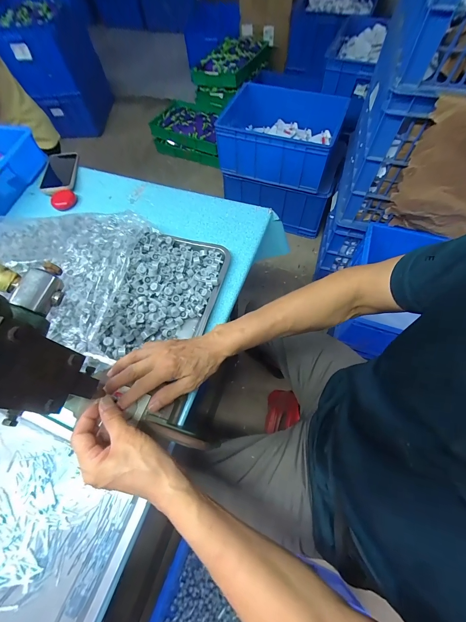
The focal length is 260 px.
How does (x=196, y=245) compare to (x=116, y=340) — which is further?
(x=196, y=245)

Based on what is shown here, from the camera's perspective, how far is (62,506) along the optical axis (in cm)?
36.0

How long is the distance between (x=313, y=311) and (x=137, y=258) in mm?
341

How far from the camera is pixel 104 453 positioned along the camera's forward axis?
0.288m

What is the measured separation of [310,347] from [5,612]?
610 millimetres

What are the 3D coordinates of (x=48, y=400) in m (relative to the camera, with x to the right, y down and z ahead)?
(-0.155, 0.075, 0.217)

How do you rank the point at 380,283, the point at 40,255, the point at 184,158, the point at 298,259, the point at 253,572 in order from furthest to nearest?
the point at 184,158, the point at 298,259, the point at 40,255, the point at 380,283, the point at 253,572

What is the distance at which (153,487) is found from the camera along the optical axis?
0.902ft

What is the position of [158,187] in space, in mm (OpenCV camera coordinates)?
(-183, -305, 638)

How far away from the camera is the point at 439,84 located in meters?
0.611

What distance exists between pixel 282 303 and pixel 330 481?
0.900 ft

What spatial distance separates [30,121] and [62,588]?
135.8cm

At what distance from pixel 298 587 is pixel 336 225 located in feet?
3.356

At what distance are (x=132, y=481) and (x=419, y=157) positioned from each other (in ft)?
3.069

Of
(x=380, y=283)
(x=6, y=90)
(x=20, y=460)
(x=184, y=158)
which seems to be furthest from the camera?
(x=184, y=158)

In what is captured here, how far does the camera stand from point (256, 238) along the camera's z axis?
1.810 ft

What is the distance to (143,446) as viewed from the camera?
29.4cm

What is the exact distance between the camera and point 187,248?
538mm

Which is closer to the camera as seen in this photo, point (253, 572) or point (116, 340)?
point (253, 572)

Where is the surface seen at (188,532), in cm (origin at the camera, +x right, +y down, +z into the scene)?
(-4.5, 22.8, 26.6)

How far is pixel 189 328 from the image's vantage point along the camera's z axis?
0.470m

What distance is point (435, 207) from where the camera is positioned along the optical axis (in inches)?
31.36

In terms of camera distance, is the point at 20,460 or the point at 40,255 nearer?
the point at 20,460
